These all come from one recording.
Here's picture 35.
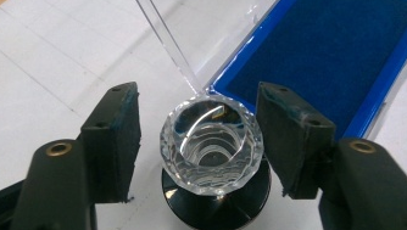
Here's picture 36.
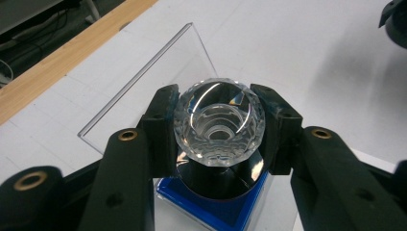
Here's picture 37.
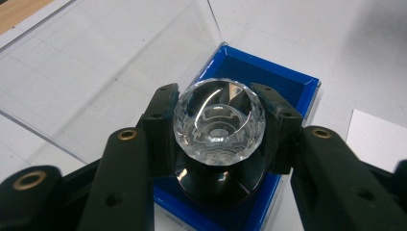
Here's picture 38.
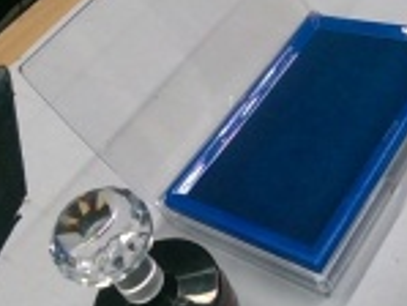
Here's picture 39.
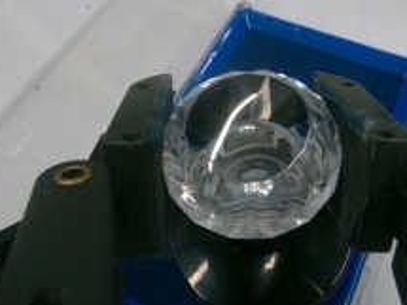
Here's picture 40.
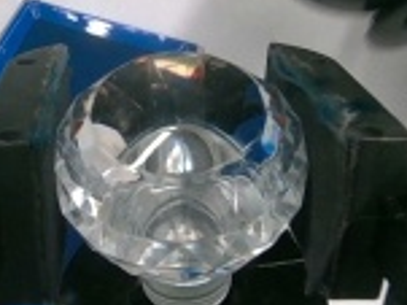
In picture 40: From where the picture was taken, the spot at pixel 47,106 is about 8.9 cm away.
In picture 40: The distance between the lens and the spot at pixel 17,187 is 7.9 cm.
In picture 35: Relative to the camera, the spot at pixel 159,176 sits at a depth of 15.1 cm.
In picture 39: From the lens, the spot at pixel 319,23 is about 19.0 cm away.
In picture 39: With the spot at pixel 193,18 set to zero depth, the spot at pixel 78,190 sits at -12.6 cm.
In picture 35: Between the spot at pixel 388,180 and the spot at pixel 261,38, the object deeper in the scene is the spot at pixel 261,38.
